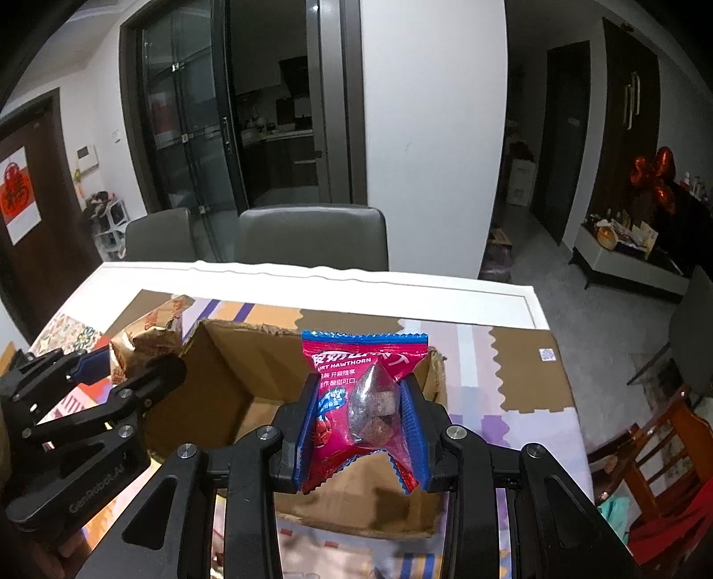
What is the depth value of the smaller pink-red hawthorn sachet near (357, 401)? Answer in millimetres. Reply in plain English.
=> 91 mm from the camera.
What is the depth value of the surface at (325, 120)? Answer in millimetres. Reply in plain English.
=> 1157 mm from the camera.
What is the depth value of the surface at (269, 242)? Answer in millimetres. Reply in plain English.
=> 607 mm from the camera.
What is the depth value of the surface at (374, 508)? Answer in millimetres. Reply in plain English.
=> 232 mm from the camera.
